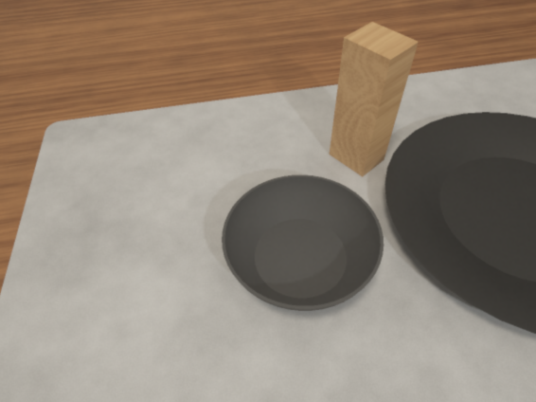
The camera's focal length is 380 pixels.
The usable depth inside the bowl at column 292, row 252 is 29 mm.
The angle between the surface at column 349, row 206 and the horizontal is 62°.
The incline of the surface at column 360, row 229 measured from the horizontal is 55°.
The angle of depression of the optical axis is 51°.
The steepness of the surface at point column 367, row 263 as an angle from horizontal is 59°.
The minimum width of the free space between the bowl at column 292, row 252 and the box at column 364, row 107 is 47 mm.
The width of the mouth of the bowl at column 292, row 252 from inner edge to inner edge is 105 mm.
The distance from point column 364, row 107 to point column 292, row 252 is 122 mm.
